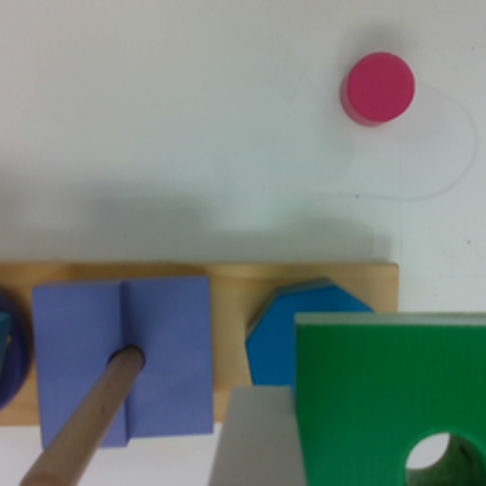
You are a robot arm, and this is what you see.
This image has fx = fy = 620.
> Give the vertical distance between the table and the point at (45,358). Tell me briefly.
Measured up from the table, the point at (45,358) is at 5.6 cm.
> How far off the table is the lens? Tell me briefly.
The lens's height over the table is 34.5 cm.
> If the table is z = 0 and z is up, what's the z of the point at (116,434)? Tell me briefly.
The point at (116,434) is 5.6 cm above the table.
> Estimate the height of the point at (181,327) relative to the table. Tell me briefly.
Measured up from the table, the point at (181,327) is at 4.6 cm.
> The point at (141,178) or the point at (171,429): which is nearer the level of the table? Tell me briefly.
The one that's lower is the point at (141,178).
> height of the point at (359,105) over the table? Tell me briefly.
Measured up from the table, the point at (359,105) is at 2.5 cm.
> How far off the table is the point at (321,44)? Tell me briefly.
The point at (321,44) is 0.0 cm above the table.
